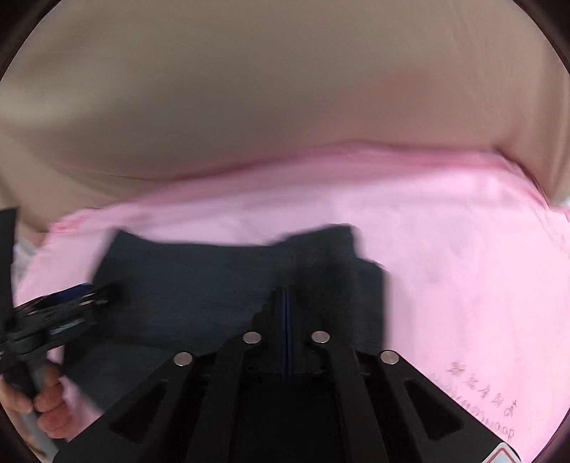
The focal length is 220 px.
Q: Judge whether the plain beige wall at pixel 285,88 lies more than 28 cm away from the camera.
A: no
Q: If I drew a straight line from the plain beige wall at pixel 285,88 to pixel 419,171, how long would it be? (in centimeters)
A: ~18.5 cm
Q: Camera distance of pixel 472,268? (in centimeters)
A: ~15.1 cm
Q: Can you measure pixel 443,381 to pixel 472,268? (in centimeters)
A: ~10.6 cm
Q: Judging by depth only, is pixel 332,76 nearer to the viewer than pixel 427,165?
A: yes
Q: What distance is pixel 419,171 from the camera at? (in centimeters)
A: ~21.6 cm
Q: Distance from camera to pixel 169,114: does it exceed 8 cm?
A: yes
